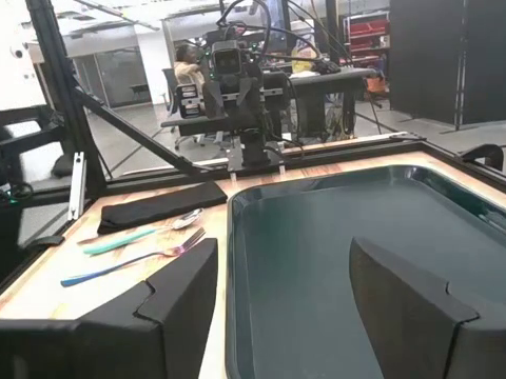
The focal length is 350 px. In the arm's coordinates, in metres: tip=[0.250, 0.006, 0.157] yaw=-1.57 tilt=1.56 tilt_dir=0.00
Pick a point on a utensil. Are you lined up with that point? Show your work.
Utensil: at (82, 277)
Going straight down, the gripper lands: below the picture
Error right in the picture ≈ -0.255 m
Error up in the picture ≈ 0.286 m
Picture right, in the arm's axes = (cos(yaw), sin(yaw)) = (cos(-1.57), sin(-1.57)) = (0.001, -1.000)
Picture up, in the arm's axes = (-sin(yaw), cos(yaw)) = (1.000, 0.001)
Move = error right × picture right + error up × picture up = -0.255 × (0.001, -1.000) + 0.286 × (1.000, 0.001) = (0.286, 0.255) m
Goal = tip + move = (0.250, 0.006) + (0.286, 0.255) = (0.536, 0.261) m
Length of the move = √(0.286² + 0.255²) = 0.383 m
Lined up (within 0.02 m)? 0.383 ≥ 0.02, so no
